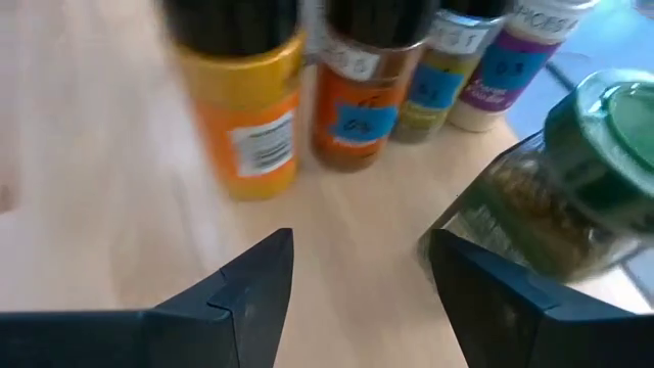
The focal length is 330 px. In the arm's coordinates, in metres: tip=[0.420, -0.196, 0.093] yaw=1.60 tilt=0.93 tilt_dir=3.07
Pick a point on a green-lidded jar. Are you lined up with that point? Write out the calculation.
Green-lidded jar: at (555, 208)
Where the gripper would land, going straight down: (339, 287)
Error right in the image ≈ 0.047 m
Error up in the image ≈ 0.001 m
Image right, in the arm's axes = (cos(yaw), sin(yaw)) = (cos(1.60), sin(1.60)) = (-0.029, 1.000)
Image up, in the arm's axes = (-sin(yaw), cos(yaw)) = (-1.000, -0.029)
Move = error right × image right + error up × image up = 0.047 × (-0.029, 1.000) + 0.001 × (-1.000, -0.029) = (-0.002, 0.047) m
Target = tip + move = (0.420, -0.196) + (-0.002, 0.047) = (0.418, -0.149) m
Distance to move = √((-0.002)² + 0.047²) = 0.047 m
Lined up (within 0.02 m)? 0.047 ≥ 0.02, so no
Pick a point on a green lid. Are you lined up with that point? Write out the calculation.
Green lid: at (600, 122)
Where the gripper would land, going straight down: (339, 287)
Error right in the image ≈ 0.044 m
Error up in the image ≈ 0.010 m
Image right, in the arm's axes = (cos(yaw), sin(yaw)) = (cos(1.60), sin(1.60)) = (-0.029, 1.000)
Image up, in the arm's axes = (-sin(yaw), cos(yaw)) = (-1.000, -0.029)
Move = error right × image right + error up × image up = 0.044 × (-0.029, 1.000) + 0.010 × (-1.000, -0.029) = (-0.011, 0.044) m
Target = tip + move = (0.420, -0.196) + (-0.011, 0.044) = (0.409, -0.152) m
Distance to move = √((-0.011)² + 0.044²) = 0.045 m
Lined up (within 0.02 m)? 0.045 ≥ 0.02, so no
